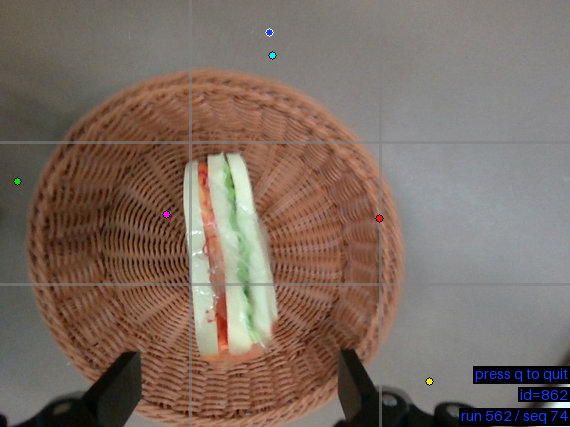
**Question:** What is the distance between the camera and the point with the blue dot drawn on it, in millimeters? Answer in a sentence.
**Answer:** From where the picture was taken, the point with the blue dot drawn on it is about 286 millimeters away.

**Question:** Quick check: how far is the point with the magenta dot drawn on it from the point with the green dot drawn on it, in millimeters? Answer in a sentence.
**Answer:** From the point with the magenta dot drawn on it to the point with the green dot drawn on it it is 141 millimeters.

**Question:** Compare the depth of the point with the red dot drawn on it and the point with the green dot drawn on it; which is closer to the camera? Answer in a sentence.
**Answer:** Comparing the point with the red dot drawn on it and the point with the green dot drawn on it, the smaller distance from the camera belongs to the point with the red dot drawn on it.

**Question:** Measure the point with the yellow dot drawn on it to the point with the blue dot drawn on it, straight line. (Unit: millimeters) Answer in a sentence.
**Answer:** The Euclidean distance from the point with the yellow dot drawn on it to the point with the blue dot drawn on it measures 358 millimeters.

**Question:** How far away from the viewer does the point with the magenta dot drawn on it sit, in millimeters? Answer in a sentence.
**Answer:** From the viewpoint of this photo, the point with the magenta dot drawn on it is 299 millimeters away.

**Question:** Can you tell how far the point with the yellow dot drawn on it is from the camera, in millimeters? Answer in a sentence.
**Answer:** Seen from the camera, the point with the yellow dot drawn on it lies at a depth of 342 millimeters.

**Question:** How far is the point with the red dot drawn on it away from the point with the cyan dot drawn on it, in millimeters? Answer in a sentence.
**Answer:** Straight-line distance, the point with the red dot drawn on it to the point with the cyan dot drawn on it: 163 millimeters.

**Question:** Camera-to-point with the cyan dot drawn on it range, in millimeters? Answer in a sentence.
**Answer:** From the viewpoint of this photo, the point with the cyan dot drawn on it is 289 millimeters away.

